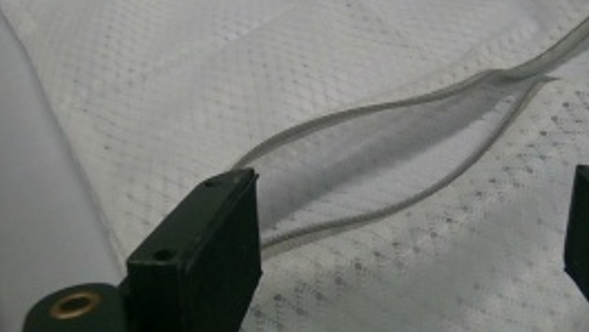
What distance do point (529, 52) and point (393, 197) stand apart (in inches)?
3.74

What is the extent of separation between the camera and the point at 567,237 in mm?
90

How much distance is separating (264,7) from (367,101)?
93 mm

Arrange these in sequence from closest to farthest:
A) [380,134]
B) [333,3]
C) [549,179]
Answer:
[549,179], [380,134], [333,3]

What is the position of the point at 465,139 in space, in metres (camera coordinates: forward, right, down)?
(0.166, 0.061, -0.010)

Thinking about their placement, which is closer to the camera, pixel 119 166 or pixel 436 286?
pixel 436 286

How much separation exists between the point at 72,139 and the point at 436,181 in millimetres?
145

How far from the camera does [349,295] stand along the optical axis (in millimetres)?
137

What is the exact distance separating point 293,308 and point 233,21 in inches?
6.28

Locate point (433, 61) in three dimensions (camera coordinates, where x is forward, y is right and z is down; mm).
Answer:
(199, 59, -44)

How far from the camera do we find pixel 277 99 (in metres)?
0.20

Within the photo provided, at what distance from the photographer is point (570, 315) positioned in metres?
0.12

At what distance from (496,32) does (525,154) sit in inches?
2.99

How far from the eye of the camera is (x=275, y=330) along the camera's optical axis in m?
0.13

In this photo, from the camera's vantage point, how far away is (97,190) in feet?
0.61

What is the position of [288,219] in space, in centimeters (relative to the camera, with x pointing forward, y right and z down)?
(16.0, -0.1, 1.7)

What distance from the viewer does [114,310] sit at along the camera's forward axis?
6.8cm

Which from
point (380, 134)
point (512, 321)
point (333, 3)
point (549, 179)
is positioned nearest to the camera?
point (512, 321)

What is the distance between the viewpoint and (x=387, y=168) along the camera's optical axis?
0.17m

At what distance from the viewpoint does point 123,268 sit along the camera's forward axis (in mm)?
159

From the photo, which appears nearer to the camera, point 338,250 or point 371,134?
point 338,250

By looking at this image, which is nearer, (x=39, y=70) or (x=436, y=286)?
(x=436, y=286)

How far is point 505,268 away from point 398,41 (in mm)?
118
